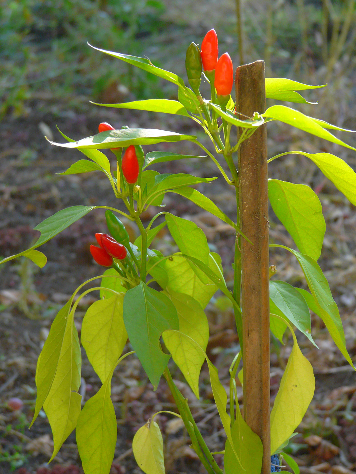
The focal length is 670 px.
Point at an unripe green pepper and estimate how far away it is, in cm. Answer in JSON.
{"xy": [193, 67], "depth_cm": 35.9}
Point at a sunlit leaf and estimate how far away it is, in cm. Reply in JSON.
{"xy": [104, 335], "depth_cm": 41.5}
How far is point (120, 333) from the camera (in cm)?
41.7
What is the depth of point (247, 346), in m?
0.411
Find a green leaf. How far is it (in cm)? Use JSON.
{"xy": [65, 387], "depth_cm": 39.9}
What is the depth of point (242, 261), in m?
0.402
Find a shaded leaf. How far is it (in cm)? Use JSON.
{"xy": [149, 326], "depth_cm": 35.0}
